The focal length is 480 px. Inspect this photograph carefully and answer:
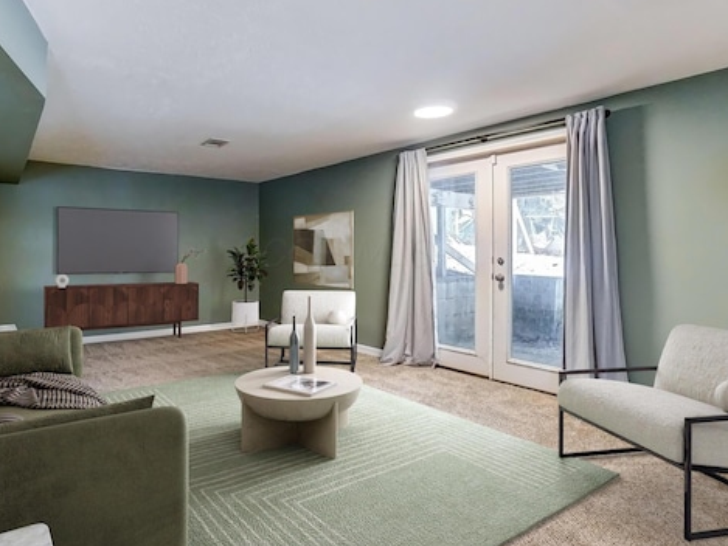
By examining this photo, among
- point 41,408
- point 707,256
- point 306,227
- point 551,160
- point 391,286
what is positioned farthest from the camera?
point 306,227

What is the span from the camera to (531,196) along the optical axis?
4181mm

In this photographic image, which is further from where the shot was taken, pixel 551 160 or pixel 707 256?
pixel 551 160

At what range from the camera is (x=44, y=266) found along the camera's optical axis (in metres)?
5.84

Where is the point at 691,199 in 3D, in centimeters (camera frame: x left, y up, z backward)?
(-211, 48, -325)

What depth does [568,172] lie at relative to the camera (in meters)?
3.76

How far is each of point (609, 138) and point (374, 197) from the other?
8.30 feet

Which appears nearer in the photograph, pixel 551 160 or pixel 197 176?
pixel 551 160

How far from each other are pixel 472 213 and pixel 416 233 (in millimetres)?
603

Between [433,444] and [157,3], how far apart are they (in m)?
2.75

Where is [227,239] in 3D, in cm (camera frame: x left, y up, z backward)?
(211, 52, -727)

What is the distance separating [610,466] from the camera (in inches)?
108

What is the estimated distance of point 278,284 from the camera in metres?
7.13

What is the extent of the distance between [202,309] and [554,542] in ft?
19.6

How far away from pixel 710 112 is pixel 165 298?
5.85 meters

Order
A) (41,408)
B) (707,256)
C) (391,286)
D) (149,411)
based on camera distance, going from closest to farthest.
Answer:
1. (149,411)
2. (41,408)
3. (707,256)
4. (391,286)

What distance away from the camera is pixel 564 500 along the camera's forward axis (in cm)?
233

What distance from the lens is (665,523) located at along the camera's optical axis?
2.19m

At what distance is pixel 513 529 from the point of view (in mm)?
2079

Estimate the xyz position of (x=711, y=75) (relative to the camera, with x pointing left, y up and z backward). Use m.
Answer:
(-2.17, 1.25, -3.13)

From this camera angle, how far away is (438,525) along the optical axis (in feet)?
6.88

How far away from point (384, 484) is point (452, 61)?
7.73ft

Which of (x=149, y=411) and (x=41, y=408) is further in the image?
(x=41, y=408)
